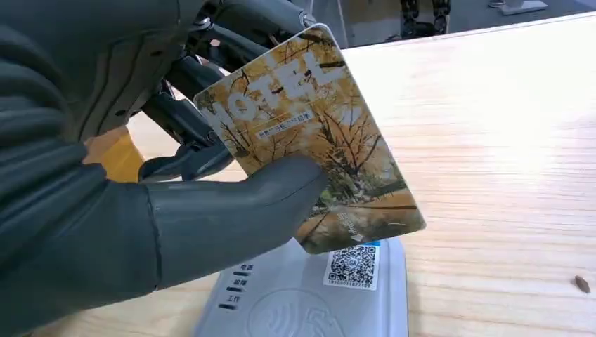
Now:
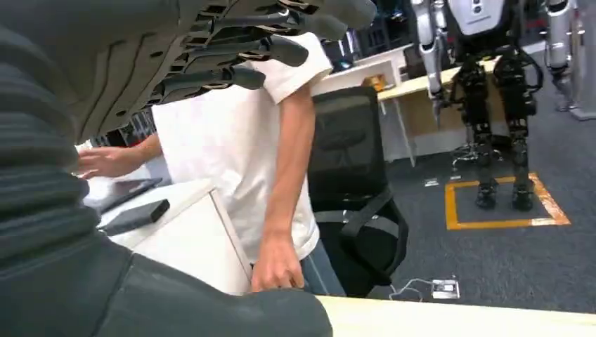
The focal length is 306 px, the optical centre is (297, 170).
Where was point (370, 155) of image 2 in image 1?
out of view
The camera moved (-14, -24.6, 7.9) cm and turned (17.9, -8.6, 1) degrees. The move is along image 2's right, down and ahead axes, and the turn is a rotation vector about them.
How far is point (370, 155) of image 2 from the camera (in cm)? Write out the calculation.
Match in image 1: out of view, so can't triangulate
Depth ≈ 96.6 cm
